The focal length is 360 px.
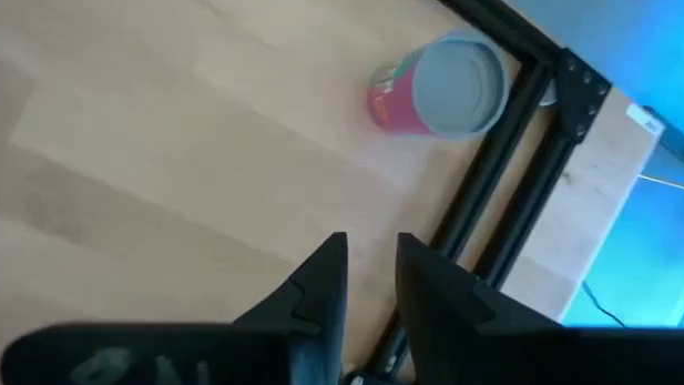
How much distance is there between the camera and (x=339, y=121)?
287 mm

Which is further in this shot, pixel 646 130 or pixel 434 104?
pixel 646 130

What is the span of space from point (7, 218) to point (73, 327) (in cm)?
28.9

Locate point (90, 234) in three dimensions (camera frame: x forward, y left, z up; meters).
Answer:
(0.254, 0.181, -0.030)

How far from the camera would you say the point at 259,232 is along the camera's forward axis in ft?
0.938

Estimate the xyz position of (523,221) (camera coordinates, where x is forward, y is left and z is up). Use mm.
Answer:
(330, -167, -26)

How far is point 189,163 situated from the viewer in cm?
26.3

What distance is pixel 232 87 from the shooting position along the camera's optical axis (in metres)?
0.262

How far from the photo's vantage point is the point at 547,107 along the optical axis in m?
0.322

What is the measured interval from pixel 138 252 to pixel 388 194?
0.661 ft

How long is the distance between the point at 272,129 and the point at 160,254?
0.127 metres

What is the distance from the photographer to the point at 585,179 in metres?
0.350

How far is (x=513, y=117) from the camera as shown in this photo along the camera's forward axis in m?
0.304

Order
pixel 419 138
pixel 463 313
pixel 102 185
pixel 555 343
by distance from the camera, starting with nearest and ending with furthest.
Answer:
pixel 555 343, pixel 463 313, pixel 102 185, pixel 419 138

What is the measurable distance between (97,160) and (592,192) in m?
0.435

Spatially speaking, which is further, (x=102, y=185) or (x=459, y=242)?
(x=459, y=242)

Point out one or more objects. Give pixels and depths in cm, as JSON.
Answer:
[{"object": "red can", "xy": [440, 89], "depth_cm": 21.6}]

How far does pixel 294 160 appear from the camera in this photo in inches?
11.15
